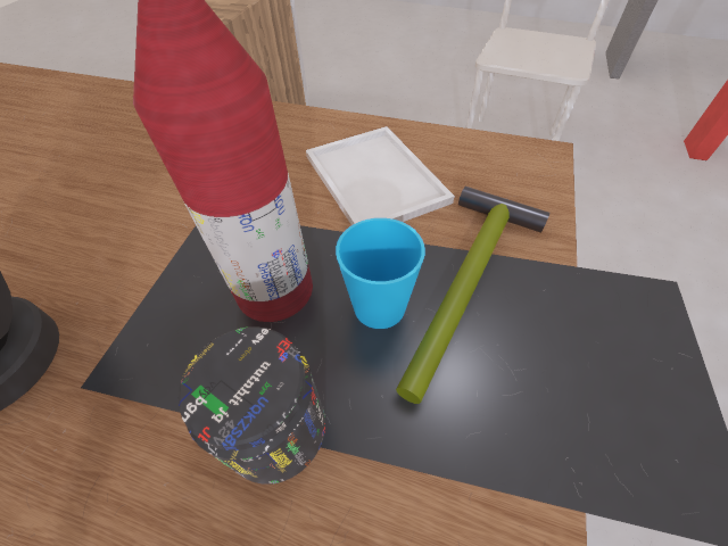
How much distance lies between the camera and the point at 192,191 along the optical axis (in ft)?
0.90

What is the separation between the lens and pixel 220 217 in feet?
0.95

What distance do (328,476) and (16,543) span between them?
9.63 inches

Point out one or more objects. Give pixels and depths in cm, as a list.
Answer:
- cup [380,261]: 40.5 cm
- jar [254,405]: 24.1 cm
- hammer [464,284]: 40.4 cm
- tray [378,178]: 55.5 cm

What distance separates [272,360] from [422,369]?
0.15 metres

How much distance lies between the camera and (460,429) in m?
0.34

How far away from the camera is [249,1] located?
122.6cm

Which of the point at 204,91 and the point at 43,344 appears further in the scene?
the point at 43,344

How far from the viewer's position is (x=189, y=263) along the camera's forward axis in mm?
467

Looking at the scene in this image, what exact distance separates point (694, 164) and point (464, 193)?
2025 mm

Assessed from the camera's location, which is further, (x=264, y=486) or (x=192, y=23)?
(x=264, y=486)

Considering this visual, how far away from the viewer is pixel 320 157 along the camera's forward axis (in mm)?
590

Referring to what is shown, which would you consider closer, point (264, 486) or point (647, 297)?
point (264, 486)

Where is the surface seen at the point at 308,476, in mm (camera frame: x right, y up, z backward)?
(-46, -170, -318)

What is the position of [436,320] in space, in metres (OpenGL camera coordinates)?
(0.073, -0.047, -0.381)

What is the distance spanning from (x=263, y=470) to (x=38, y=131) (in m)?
0.75

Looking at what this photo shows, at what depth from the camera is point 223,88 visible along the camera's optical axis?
0.750ft

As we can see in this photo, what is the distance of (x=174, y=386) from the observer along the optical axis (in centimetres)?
36.9
